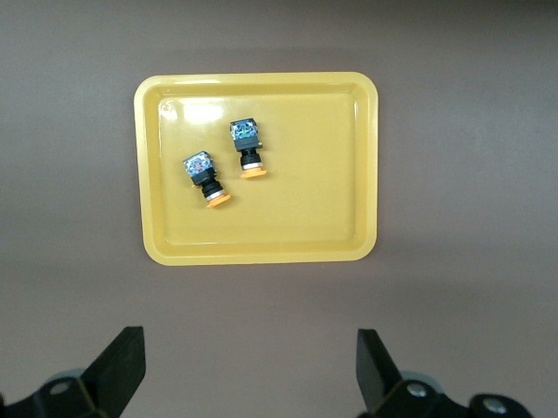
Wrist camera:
What is the distance between the point at (364, 378) and the point at (420, 150), measured point to point in cm? A rough figure will do. Write numbers in words. Answer: forty-six centimetres
Does the gap between the lens and the yellow tray near (331, 166) exceed 30 centimetres? Not visible? Then just say "absent". Answer: yes
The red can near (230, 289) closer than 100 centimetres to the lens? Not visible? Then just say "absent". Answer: absent
